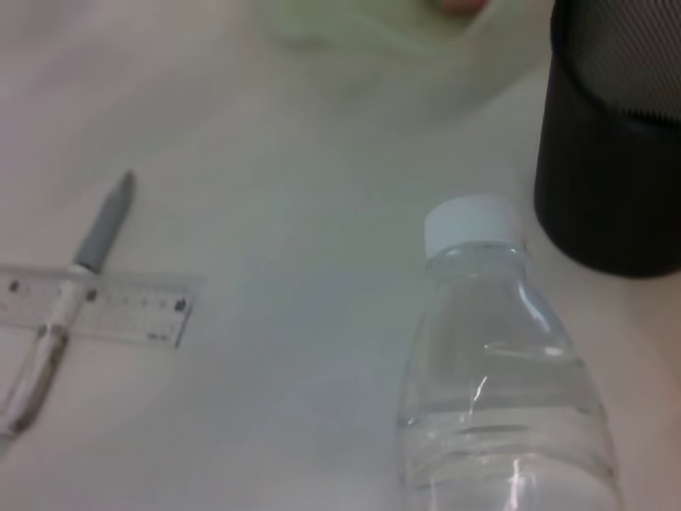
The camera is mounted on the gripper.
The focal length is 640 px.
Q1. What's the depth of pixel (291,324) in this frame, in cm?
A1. Around 29.3 cm.

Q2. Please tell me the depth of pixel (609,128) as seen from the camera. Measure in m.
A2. About 0.196 m.

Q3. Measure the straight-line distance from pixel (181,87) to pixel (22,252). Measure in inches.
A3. They're about 4.8 in apart.

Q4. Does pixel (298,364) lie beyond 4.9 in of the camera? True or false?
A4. true

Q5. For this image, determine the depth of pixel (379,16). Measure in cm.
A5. About 35.5 cm.

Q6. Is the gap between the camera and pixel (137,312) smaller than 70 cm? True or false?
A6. true

